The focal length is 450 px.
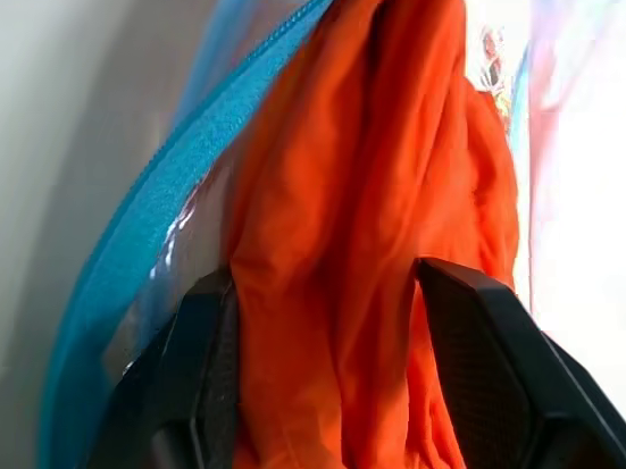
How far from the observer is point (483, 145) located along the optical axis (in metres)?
0.145

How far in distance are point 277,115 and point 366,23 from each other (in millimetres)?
24

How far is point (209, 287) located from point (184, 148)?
0.088ft

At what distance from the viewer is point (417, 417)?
0.370ft

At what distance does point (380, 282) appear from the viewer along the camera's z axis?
90mm

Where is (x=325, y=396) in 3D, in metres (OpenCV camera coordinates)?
(0.002, 0.032, 0.088)

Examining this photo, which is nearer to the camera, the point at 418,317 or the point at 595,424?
the point at 595,424

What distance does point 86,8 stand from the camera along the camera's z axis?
87 mm

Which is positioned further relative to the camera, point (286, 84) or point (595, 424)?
point (286, 84)

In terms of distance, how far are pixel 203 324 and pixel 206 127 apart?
39 millimetres

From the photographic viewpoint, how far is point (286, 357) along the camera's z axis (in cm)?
8.6

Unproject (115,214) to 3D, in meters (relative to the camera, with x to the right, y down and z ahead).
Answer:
(-0.036, -0.004, 0.080)

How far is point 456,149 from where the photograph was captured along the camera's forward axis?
0.106 metres

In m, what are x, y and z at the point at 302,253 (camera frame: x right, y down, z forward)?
(-0.002, 0.004, 0.088)

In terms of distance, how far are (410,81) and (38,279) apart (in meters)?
0.078

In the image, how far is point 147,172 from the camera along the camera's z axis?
0.082 m

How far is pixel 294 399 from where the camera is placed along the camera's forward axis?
0.086 meters

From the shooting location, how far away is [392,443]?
0.321ft

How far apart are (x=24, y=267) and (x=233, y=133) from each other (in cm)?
4.4

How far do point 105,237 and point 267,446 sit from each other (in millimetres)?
49

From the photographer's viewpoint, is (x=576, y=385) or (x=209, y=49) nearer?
(x=576, y=385)
